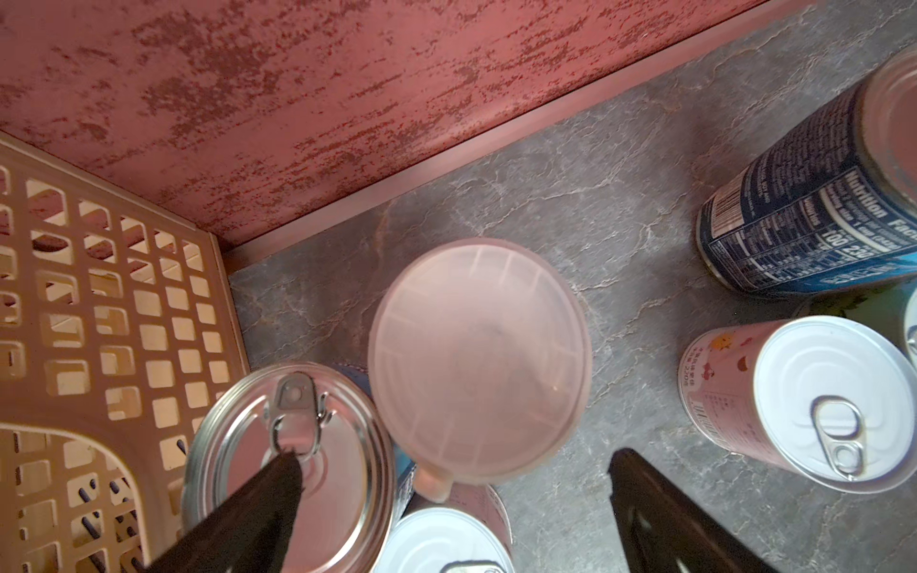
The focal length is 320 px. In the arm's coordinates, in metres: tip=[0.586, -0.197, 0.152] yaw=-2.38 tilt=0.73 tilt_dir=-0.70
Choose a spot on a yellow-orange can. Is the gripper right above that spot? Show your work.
Yellow-orange can: at (479, 362)
Spot straight below the gripper: (455, 466)
Gap right in the image ≈ 0.008 m
Gap up in the image ≈ 0.027 m
Image right, in the arm's axes = (cos(yaw), sin(yaw)) = (cos(-2.38), sin(-2.38)) = (-0.724, -0.690)
Image up, in the arm's axes = (-sin(yaw), cos(yaw)) = (0.690, -0.724)
Move = gap right × image right + gap up × image up = 0.008 × (-0.724, -0.690) + 0.027 × (0.690, -0.724) = (0.013, -0.025) m
New position = tip + move = (0.586, -0.197) + (0.013, -0.025) = (0.599, -0.222) m
Length of the move = √(0.013² + (-0.025)²) = 0.028 m
Lined up (within 0.02 m)? 0.028 ≥ 0.02, so no
